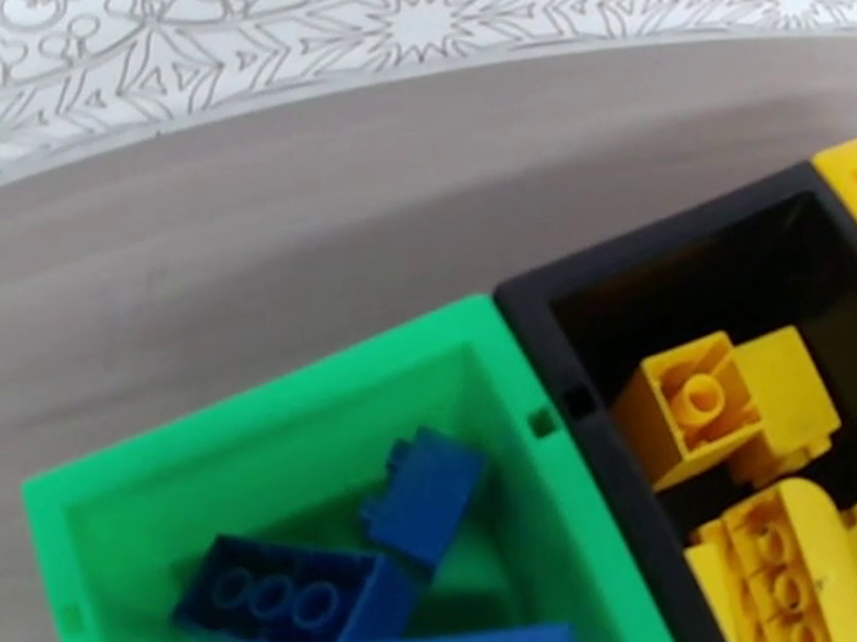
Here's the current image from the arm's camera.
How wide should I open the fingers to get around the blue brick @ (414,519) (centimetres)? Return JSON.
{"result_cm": 2.0}
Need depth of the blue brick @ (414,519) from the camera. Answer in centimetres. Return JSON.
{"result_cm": 17.3}
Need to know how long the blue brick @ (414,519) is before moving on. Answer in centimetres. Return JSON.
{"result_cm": 3.1}
